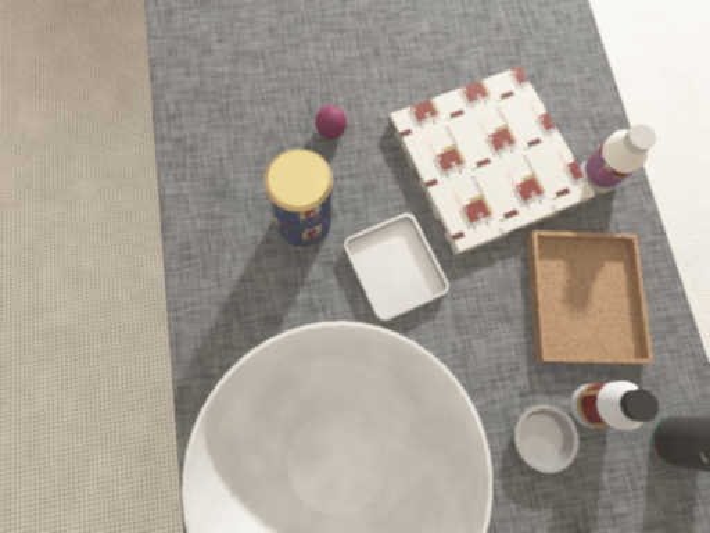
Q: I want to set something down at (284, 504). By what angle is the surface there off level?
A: 41°
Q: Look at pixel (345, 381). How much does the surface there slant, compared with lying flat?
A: 46°
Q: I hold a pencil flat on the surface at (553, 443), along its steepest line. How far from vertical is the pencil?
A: 89°
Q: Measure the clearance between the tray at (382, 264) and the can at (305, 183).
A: 2.4 cm
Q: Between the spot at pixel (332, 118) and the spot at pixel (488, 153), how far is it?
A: 19.4 cm
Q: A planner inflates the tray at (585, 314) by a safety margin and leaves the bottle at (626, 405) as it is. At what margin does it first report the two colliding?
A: 2.4 cm
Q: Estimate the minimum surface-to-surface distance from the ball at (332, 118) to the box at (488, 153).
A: 5.4 cm
